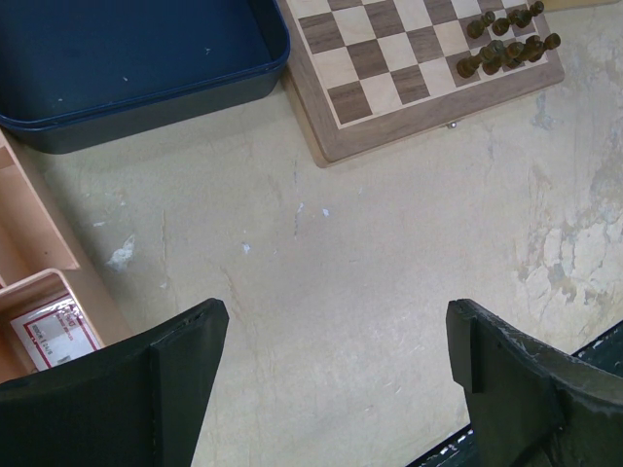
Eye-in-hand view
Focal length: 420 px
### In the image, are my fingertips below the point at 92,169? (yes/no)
Yes.

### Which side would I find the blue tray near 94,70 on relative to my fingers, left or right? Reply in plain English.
Going by the photo, left.

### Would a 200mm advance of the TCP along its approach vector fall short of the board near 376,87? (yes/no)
Yes

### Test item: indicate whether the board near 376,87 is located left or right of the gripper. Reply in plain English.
From what I can see, right.

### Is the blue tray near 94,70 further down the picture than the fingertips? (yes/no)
No.

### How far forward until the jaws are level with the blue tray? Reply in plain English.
I'd say 203mm.

